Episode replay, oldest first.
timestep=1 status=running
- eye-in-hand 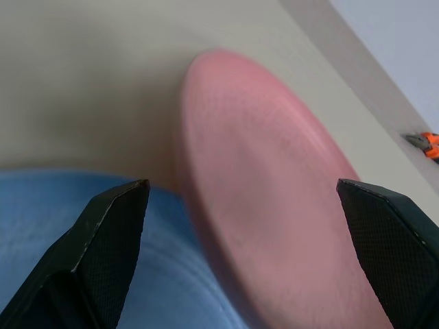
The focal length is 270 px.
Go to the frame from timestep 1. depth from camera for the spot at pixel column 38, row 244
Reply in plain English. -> The depth is 8.9 cm.
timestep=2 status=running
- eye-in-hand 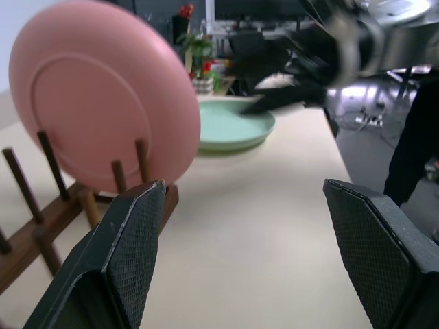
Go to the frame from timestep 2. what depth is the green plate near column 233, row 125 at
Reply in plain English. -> Around 48.6 cm.
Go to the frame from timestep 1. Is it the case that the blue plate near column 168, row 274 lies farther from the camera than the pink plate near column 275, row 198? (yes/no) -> no
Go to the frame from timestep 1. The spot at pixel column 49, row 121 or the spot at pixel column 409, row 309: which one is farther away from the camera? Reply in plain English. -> The spot at pixel column 49, row 121 is the more distant one.
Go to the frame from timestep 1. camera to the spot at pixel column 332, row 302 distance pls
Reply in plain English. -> 15.8 cm, roughly.
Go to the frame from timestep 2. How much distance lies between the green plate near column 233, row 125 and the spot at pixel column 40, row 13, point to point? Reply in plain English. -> Roughly 33.1 cm.
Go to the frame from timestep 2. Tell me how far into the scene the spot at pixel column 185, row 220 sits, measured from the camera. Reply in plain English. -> Estimated at 27.3 cm.
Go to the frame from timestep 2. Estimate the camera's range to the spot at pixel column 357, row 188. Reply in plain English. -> It's roughly 8.5 cm from the lens.
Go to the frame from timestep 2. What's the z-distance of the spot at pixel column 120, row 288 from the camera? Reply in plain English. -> Depth: 6.2 cm.
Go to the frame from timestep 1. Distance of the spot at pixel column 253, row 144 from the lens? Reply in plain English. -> Its depth is about 18.5 cm.
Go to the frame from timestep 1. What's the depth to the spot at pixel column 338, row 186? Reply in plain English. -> Depth: 10.1 cm.
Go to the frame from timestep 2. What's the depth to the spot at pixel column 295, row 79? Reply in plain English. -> 24.3 cm.
